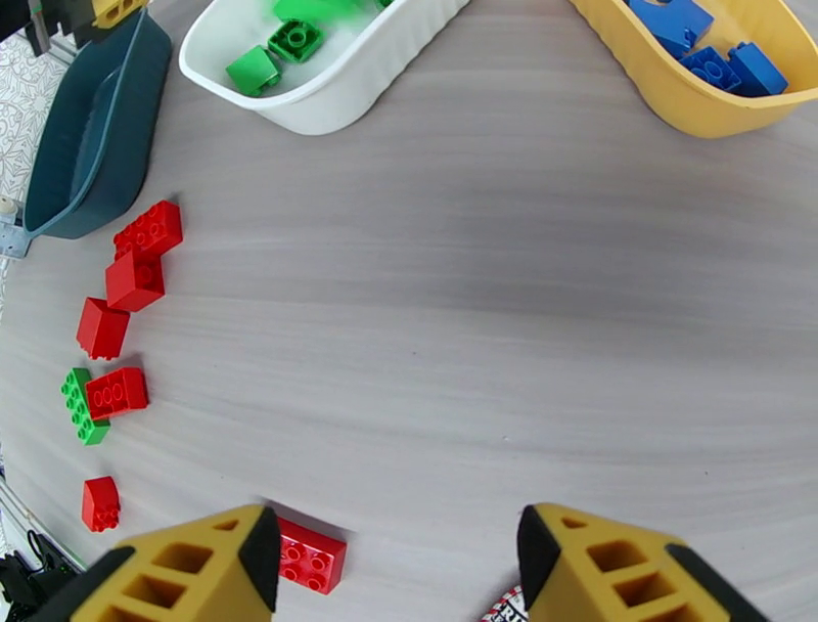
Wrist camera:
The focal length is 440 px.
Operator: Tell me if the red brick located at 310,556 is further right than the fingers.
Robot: No
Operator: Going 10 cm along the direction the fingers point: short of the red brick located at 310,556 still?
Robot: No
